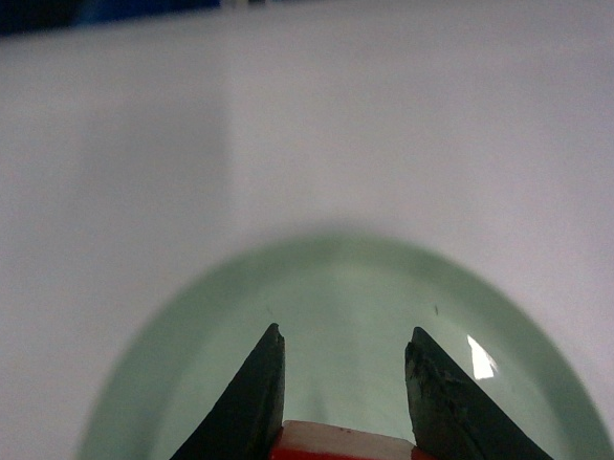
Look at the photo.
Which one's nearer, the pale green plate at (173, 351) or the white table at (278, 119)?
pale green plate

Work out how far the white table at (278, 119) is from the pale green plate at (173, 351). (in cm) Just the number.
12.4

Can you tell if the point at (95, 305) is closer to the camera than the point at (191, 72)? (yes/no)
yes

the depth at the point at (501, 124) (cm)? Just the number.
21.0

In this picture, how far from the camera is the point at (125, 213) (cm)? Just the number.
20.2

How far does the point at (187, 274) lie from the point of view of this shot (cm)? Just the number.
18.5

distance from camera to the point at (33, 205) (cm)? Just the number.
20.8

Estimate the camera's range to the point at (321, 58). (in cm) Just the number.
23.6

